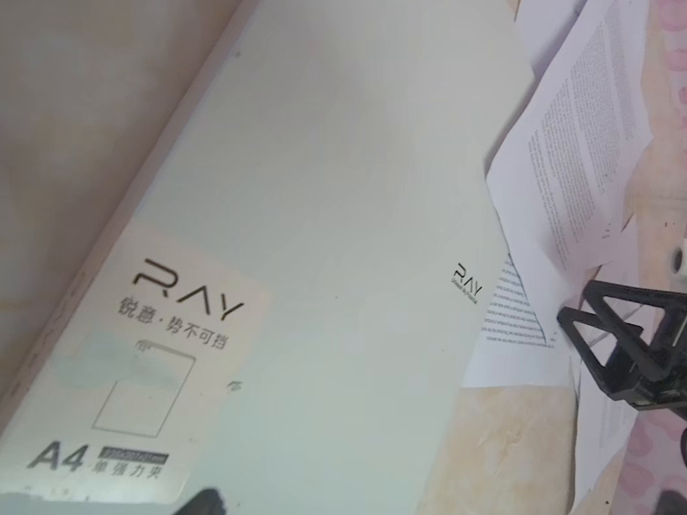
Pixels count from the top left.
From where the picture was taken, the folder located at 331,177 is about 21 centimetres away.
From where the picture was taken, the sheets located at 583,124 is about 38 centimetres away.
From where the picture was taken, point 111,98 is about 16 centimetres away.
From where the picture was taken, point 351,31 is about 21 centimetres away.
